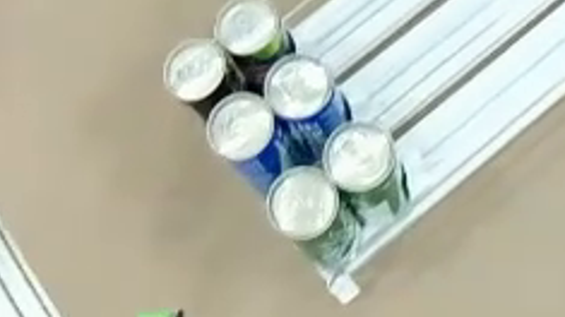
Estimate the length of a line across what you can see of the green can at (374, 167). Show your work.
Physical size ≈ 4.8 cm
Edge pixels: (338, 186), (398, 156)
Size in pixels = √((398 - 338)² + (186 - 156)²) = 67 px
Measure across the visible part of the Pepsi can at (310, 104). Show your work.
Physical size ≈ 5.0 cm
Edge pixels: (277, 121), (338, 91)
Size in pixels = √((338 - 277)² + (121 - 91)²) = 68 px
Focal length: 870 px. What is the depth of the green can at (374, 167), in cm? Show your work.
Depth = focal length · physical size / size in pixels = 870 · 4.8 / 67 = 62.3 cm
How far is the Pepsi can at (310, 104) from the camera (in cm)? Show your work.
Depth = focal length · physical size / size in pixels = 870 · 5.0 / 68 = 64.0 cm
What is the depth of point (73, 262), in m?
0.755
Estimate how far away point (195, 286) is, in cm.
73.9
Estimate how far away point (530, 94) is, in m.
0.766
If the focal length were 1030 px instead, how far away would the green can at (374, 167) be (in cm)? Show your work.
Depth = focal length · physical size / size in pixels = 1030 · 4.8 / 67 = 73.8 cm
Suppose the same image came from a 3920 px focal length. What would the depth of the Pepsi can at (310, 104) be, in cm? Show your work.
Depth = focal length · physical size / size in pixels = 3920 · 5.0 / 68 = 288.2 cm
